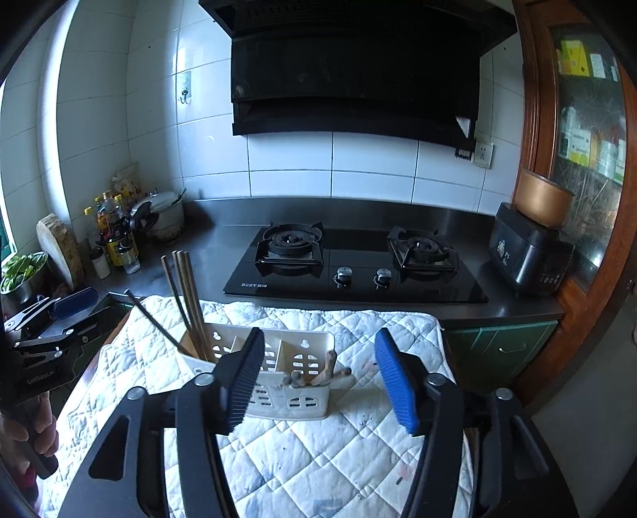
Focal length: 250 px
the point at (338, 79) depth: 24.2 inches
dist the point at (418, 454) to the point at (475, 238): 38.2 inches
distance from camera to the point at (342, 106): 27.1 inches
